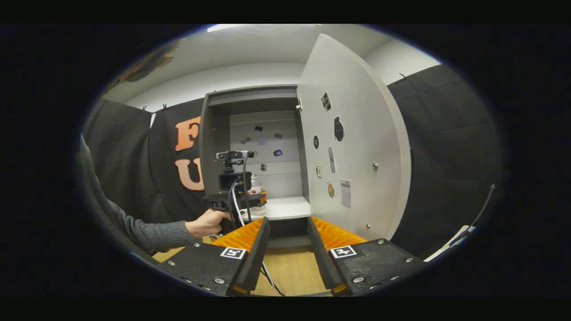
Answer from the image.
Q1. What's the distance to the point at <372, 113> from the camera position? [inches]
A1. 5.3 in

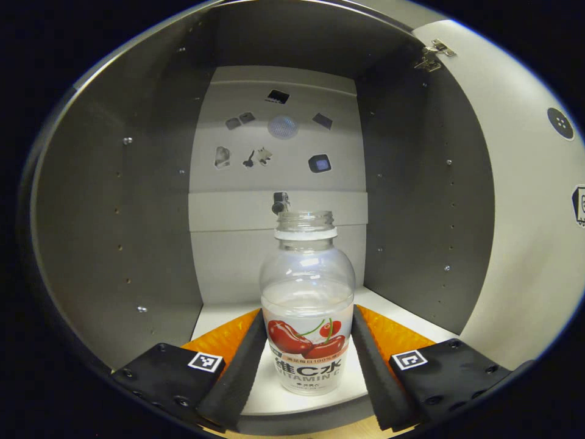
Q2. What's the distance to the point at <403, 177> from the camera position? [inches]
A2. 11.3 in

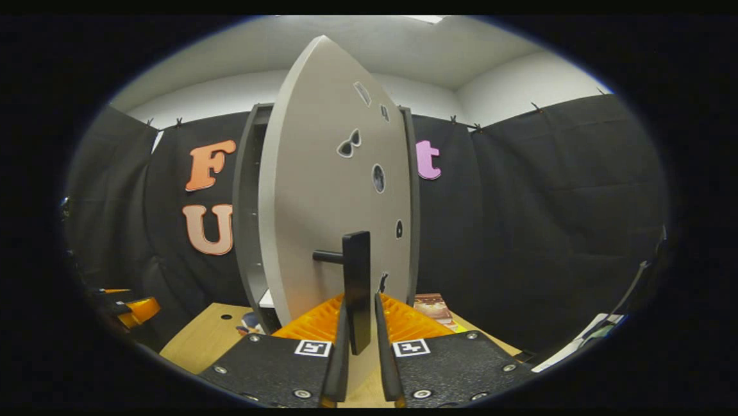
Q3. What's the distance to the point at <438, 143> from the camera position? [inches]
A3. 43.4 in

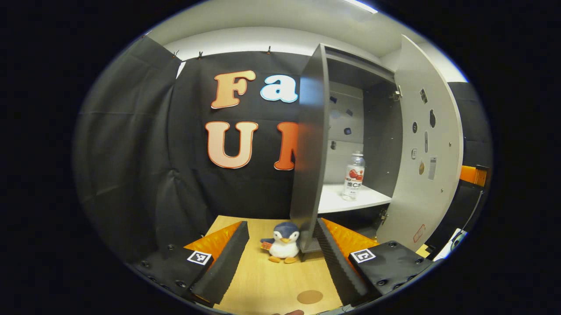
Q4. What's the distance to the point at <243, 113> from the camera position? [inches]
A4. 31.7 in

